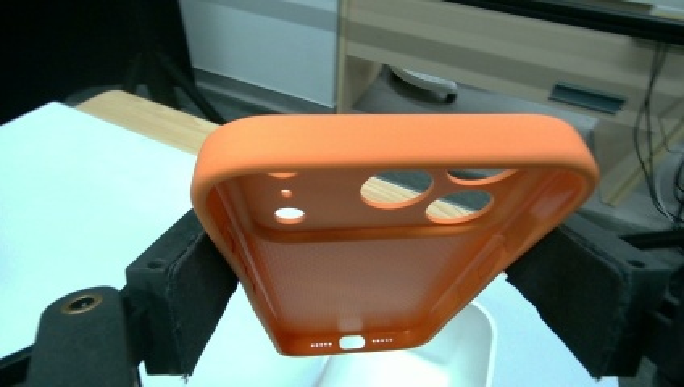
Query: I want to know how far point (x=286, y=87) is from the camera. Use millimetres. Number only.
Result: 1613
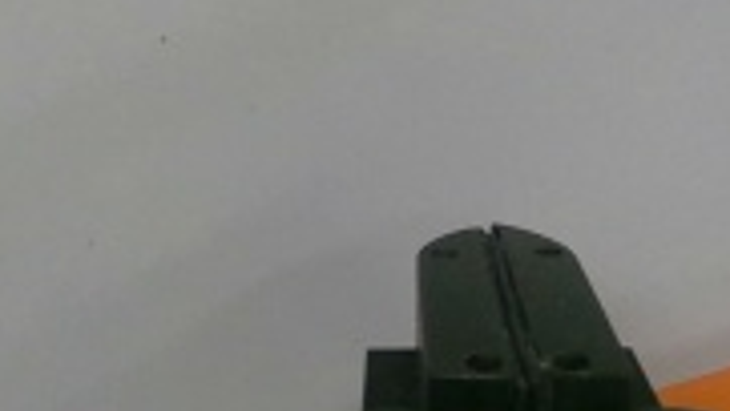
Query: I want to know how far point (x=260, y=110) is from the camera. Use millimetres. Number only.
Result: 145
